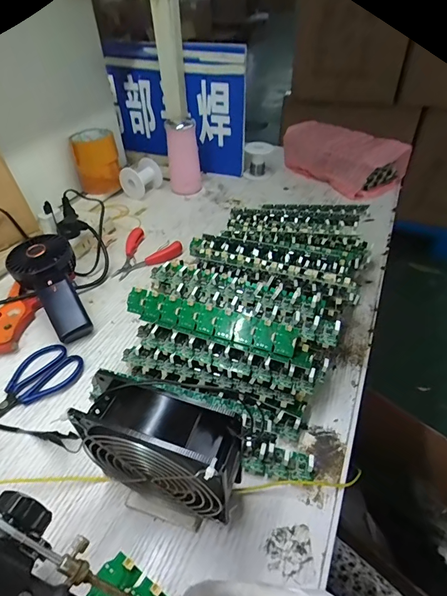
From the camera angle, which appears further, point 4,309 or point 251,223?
point 251,223

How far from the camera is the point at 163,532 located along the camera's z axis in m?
0.31

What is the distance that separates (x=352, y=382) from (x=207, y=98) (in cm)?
60.2

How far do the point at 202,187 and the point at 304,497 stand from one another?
61.6 cm

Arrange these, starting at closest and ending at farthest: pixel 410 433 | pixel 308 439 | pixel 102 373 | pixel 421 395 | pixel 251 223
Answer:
pixel 102 373
pixel 308 439
pixel 251 223
pixel 410 433
pixel 421 395

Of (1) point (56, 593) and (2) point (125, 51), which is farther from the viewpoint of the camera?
(2) point (125, 51)

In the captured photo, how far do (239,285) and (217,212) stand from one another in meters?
0.31

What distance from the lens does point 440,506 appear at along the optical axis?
807 mm

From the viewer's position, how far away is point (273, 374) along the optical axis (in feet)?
1.24

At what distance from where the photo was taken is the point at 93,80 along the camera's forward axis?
726 millimetres

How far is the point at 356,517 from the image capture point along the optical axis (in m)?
0.76

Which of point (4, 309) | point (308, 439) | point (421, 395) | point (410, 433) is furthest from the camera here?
point (421, 395)

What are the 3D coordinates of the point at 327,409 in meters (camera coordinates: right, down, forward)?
(0.111, 0.119, 0.390)

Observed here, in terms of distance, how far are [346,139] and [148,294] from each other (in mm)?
529

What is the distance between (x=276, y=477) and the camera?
1.101ft

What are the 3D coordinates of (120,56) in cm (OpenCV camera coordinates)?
(-20.4, -47.8, 72.1)

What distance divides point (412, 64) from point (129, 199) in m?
0.82

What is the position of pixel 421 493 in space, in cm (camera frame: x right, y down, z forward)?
(44.7, 44.3, 82.4)

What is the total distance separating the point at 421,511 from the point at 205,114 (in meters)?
0.98

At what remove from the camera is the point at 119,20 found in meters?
0.67

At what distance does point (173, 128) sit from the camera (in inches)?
26.93

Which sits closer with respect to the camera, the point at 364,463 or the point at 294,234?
the point at 294,234

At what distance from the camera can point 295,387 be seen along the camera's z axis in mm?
366
